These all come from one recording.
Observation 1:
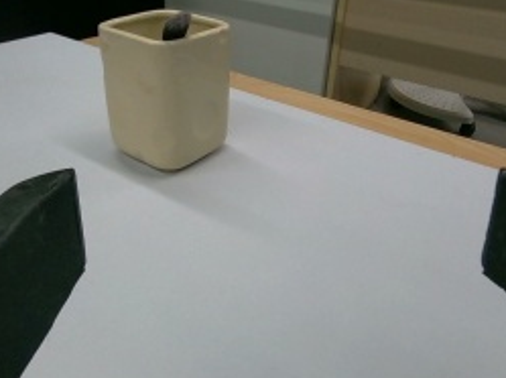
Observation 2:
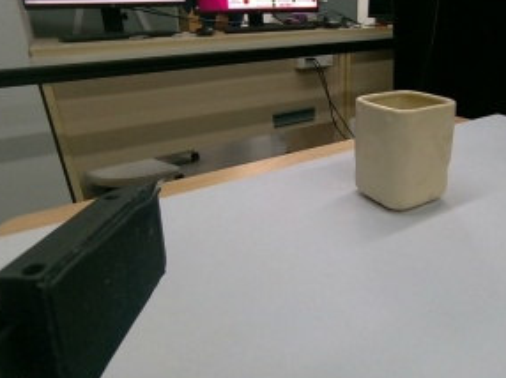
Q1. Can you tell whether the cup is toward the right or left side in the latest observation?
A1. right

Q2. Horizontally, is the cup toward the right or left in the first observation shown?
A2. left

